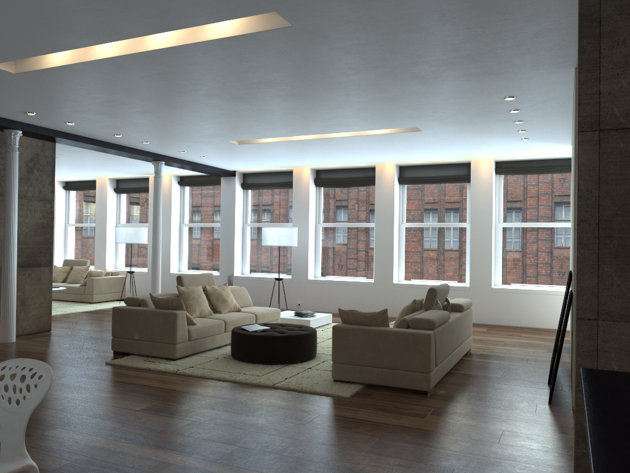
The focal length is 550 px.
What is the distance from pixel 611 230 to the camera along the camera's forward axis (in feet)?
9.44

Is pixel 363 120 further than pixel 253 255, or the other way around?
pixel 253 255

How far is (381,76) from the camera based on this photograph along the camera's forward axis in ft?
16.9

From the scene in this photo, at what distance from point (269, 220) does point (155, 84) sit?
22.4 feet

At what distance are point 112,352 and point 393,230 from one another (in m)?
5.78

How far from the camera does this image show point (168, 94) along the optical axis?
233 inches

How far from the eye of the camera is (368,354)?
533 centimetres

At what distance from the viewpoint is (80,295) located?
478 inches

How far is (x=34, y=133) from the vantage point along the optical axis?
7656 mm

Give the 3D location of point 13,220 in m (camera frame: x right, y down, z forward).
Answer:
(-4.12, -0.22, 7.45)

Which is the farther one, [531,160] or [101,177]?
[101,177]

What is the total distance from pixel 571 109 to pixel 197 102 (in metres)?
4.29

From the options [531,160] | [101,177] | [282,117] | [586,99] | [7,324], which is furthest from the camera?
[101,177]

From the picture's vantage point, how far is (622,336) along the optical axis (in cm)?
285

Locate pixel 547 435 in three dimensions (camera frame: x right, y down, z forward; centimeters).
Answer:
(173, 149, 408)

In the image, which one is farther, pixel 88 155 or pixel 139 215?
pixel 139 215

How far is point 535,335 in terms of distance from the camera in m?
8.77

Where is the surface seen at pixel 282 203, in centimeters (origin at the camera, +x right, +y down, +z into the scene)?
(-72, -73, 1212)

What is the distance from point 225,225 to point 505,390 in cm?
815

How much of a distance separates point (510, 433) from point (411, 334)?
132cm

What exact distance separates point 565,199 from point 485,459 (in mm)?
7283

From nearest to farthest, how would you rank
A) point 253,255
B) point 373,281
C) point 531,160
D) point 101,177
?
point 531,160, point 373,281, point 253,255, point 101,177

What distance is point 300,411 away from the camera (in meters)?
4.57
